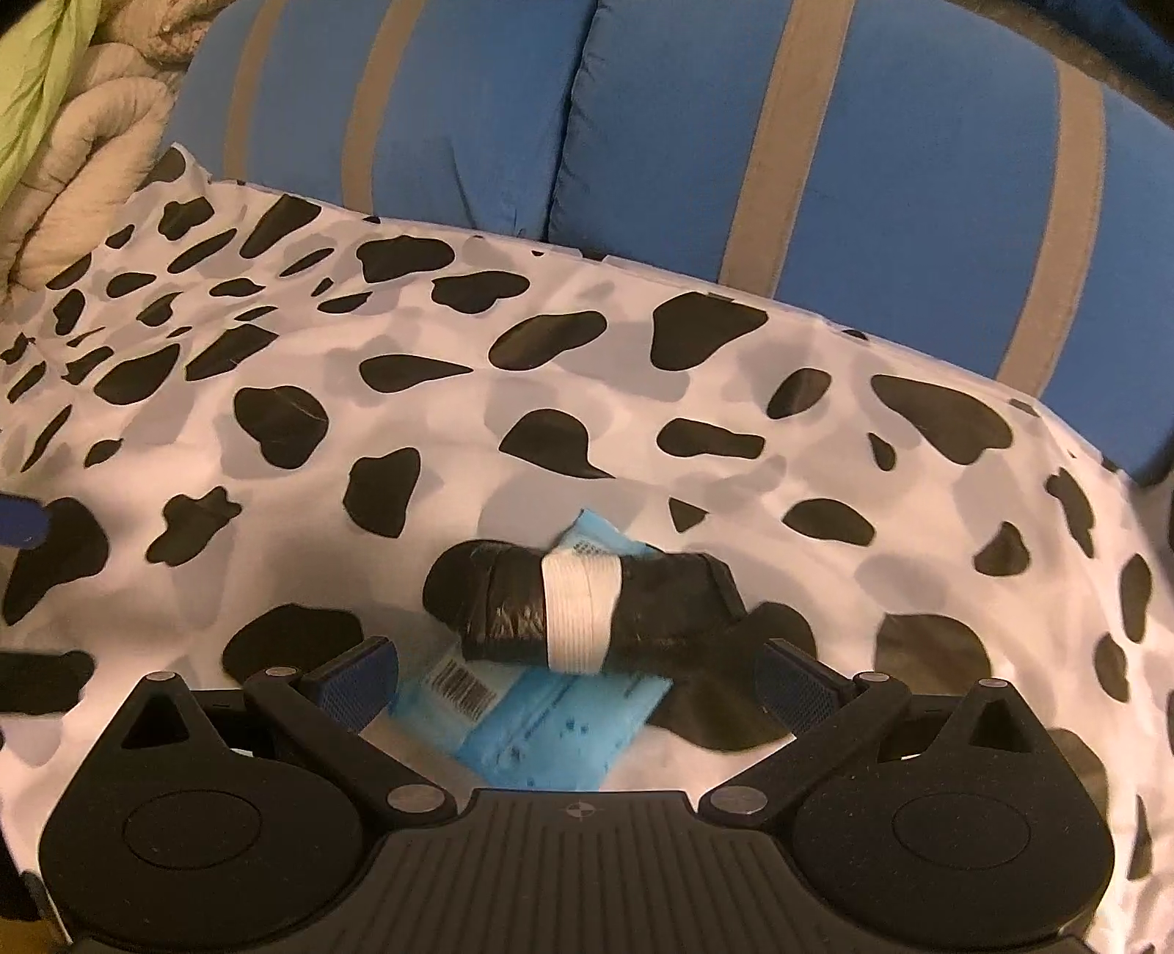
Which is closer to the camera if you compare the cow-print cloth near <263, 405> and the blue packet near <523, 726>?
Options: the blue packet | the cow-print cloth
the blue packet
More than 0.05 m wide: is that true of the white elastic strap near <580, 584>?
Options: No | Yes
No
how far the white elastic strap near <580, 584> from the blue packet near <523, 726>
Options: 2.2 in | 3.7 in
2.2 in
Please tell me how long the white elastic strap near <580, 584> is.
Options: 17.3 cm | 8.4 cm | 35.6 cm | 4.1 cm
4.1 cm
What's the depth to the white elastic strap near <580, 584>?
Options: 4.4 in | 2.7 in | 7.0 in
7.0 in
